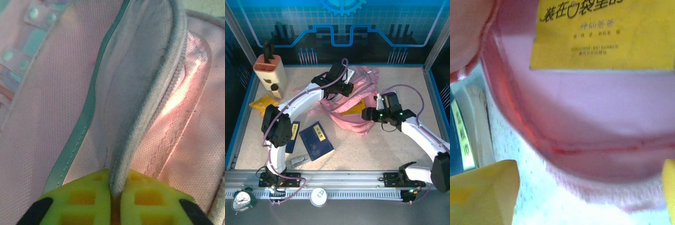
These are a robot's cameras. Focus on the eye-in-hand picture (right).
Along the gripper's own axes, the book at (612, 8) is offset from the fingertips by 2cm right, 5cm up and 13cm forward.
